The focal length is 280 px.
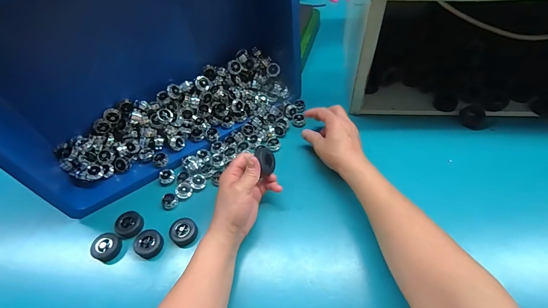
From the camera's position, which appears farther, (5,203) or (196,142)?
(5,203)

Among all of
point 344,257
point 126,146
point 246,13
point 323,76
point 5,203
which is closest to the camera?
point 344,257

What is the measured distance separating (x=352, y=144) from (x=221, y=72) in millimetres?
281

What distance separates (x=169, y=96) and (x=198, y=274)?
29.8cm

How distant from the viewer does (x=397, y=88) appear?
58.7 cm

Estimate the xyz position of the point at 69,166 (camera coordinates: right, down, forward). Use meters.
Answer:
(-0.332, 0.021, 0.462)

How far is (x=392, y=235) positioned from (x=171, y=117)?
1.247 feet

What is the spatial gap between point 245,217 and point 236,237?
2.8 centimetres

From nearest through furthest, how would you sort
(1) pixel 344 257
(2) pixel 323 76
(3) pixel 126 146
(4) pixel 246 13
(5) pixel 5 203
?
1. (1) pixel 344 257
2. (3) pixel 126 146
3. (4) pixel 246 13
4. (2) pixel 323 76
5. (5) pixel 5 203

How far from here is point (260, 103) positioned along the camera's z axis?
533mm

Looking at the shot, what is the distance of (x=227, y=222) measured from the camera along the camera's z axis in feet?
1.191

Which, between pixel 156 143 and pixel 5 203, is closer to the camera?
pixel 156 143

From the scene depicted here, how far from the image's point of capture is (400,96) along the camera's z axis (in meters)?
0.571

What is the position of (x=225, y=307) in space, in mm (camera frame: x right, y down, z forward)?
(-59, 187, 345)

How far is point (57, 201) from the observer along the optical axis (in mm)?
418

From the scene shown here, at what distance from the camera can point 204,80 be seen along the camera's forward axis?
50.0 centimetres

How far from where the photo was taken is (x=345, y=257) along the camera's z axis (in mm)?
394

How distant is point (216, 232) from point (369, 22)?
35.9 cm

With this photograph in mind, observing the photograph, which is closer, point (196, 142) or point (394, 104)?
point (196, 142)

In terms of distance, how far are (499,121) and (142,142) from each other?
64.8cm

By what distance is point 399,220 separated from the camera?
319 mm

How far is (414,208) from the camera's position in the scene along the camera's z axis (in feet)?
1.092

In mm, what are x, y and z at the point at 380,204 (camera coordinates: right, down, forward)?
(129, 61, 344)
